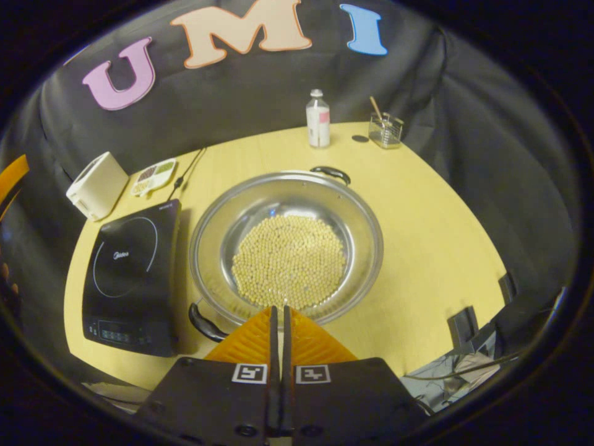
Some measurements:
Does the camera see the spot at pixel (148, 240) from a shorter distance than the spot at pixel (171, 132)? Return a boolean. True
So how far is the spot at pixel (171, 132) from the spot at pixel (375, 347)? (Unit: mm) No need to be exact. 797
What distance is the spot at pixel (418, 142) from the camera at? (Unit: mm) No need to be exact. 701
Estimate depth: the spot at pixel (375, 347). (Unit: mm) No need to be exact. 213
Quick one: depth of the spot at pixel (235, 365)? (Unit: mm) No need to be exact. 61
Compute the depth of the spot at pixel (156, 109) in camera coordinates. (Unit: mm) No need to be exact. 391
